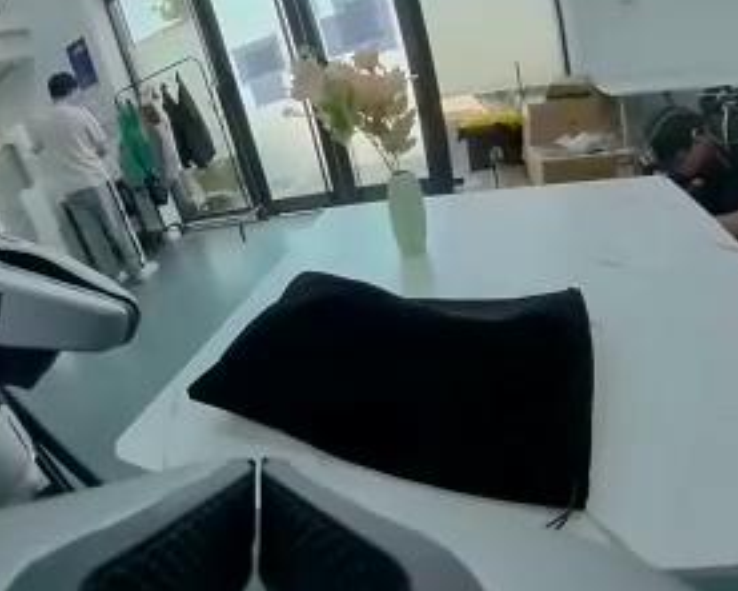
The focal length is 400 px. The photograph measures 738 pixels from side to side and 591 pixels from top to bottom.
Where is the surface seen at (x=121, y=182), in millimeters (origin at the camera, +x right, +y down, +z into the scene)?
(-2265, -1054, 3169)

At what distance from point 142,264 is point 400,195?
3.04 m

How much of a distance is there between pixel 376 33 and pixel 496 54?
2.839 feet

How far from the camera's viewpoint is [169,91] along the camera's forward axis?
290.2cm

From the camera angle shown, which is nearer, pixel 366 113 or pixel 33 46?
pixel 366 113

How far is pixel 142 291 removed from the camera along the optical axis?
2725 mm

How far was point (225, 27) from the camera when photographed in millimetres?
2774

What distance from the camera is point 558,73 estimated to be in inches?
99.75

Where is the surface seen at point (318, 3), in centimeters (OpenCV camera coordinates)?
(-27.8, -218.4, 259.2)

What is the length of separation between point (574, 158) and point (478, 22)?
132.0cm

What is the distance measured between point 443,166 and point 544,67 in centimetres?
100.0

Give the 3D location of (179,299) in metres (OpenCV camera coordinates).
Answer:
(-1.257, 0.041, 2.500)

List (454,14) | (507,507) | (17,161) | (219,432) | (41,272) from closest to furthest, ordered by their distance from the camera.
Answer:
1. (41,272)
2. (507,507)
3. (219,432)
4. (454,14)
5. (17,161)

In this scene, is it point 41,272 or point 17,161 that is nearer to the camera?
point 41,272

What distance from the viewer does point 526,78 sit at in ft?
8.55

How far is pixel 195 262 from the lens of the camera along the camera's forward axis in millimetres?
3024

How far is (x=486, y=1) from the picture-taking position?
7.844 feet

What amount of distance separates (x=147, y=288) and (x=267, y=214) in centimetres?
134.9

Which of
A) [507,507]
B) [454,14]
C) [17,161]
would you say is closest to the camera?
[507,507]

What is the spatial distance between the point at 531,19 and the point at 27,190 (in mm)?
4834

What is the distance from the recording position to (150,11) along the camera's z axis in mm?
2749

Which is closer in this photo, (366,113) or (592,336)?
(592,336)

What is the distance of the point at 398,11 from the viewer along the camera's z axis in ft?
8.19
